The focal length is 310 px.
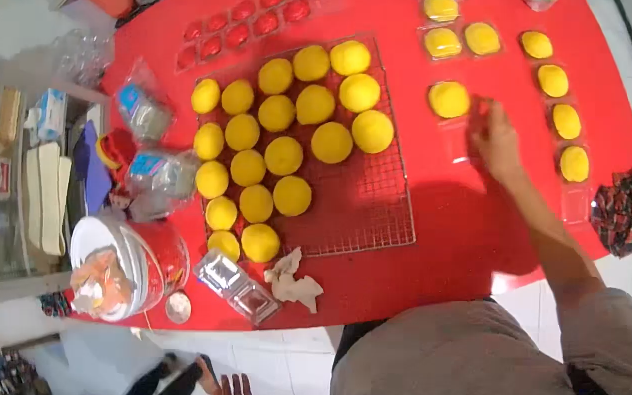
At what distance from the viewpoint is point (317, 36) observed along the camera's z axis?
551 millimetres

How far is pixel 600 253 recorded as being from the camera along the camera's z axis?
408 mm

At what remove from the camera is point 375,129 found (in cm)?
49.2

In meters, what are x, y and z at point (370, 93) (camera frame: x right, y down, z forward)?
(0.090, -0.178, 0.498)

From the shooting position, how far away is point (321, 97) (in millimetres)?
522

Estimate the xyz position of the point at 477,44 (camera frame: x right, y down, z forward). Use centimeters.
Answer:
(28.8, -28.4, 45.9)

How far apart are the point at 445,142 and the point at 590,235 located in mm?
361

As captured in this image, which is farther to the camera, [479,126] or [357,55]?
[357,55]

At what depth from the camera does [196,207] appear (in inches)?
23.55

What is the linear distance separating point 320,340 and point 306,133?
110.6cm

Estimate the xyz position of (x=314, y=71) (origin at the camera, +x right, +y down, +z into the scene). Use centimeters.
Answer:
(-0.9, -23.2, 53.5)

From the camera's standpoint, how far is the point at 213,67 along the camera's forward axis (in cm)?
60.5

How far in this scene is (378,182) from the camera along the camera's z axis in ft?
1.69

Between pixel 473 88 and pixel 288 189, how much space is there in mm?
381

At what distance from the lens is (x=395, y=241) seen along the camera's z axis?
49.9cm

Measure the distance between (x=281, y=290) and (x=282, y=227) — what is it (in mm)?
114

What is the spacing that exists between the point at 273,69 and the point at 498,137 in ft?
1.37

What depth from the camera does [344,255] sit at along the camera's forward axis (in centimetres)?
51.9

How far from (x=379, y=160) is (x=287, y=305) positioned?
0.31 meters
